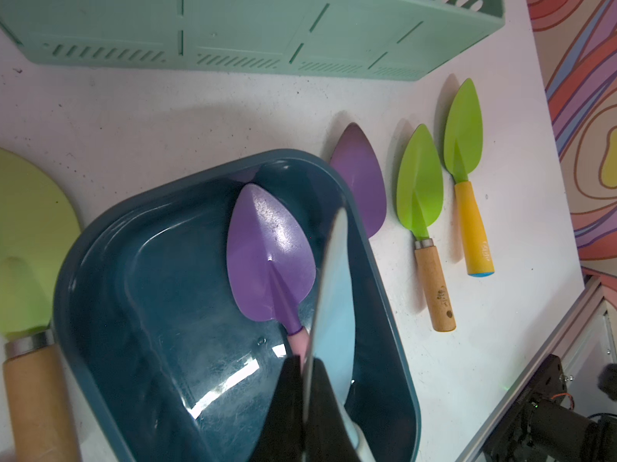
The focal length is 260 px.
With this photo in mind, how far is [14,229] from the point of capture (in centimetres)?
14.1

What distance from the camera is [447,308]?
26.4cm

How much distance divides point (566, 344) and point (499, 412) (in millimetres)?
195

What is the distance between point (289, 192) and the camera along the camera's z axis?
204 millimetres

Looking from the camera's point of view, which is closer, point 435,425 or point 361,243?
point 361,243

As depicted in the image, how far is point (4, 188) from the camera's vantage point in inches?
5.45

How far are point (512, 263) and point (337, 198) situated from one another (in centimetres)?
34.2

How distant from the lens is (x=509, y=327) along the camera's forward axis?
1.231 feet

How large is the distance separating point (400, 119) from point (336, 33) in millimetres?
129

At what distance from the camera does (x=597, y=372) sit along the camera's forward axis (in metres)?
0.50

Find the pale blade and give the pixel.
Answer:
(332,305)

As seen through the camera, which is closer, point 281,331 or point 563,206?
point 281,331

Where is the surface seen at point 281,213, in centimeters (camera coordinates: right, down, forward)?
(-2.2, -1.3, 20.3)

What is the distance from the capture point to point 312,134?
0.23 metres

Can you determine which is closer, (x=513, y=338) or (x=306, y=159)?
(x=306, y=159)

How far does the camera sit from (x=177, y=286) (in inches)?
7.19

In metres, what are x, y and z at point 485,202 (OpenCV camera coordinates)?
(0.232, -0.035, 0.349)

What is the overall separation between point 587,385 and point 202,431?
0.65m
